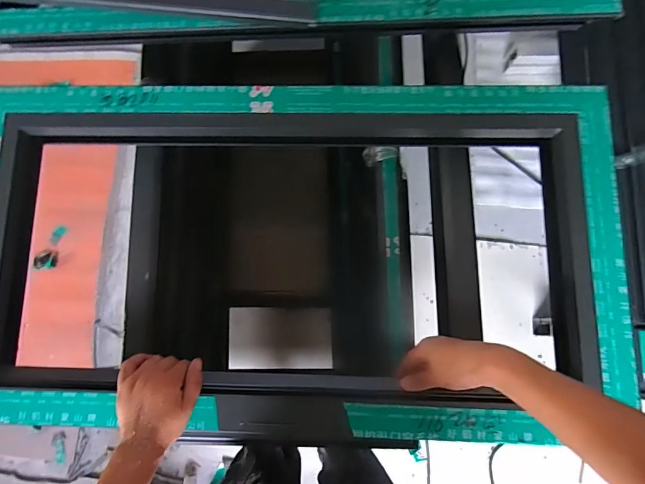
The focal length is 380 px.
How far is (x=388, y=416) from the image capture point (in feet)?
1.583

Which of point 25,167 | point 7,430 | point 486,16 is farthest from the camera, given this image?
point 7,430

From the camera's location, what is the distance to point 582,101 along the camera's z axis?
58.4cm

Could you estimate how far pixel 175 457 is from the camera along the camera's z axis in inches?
48.19

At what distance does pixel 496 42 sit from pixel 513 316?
1046mm

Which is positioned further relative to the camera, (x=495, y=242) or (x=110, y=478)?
(x=495, y=242)

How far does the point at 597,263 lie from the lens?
543 millimetres

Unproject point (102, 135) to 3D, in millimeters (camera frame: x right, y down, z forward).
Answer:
(-342, -163, 576)

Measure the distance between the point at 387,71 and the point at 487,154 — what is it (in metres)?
0.997

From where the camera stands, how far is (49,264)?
1321 millimetres

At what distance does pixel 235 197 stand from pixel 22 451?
1.195 metres

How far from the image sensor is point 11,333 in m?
0.512

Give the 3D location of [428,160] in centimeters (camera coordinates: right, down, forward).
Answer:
(18.1, -14.1, 70.0)

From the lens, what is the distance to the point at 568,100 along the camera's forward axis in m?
0.582

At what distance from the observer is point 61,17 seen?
1.911 ft

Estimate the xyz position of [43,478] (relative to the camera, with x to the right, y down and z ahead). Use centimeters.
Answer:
(-100.3, 84.9, 124.3)

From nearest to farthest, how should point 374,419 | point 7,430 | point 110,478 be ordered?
point 110,478 < point 374,419 < point 7,430

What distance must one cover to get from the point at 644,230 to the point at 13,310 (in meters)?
1.430

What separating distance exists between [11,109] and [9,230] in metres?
0.181

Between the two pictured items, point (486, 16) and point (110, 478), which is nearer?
point (110, 478)

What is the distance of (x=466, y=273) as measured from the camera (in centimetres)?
61.6

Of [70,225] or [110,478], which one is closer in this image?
[110,478]

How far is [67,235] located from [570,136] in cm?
152.9
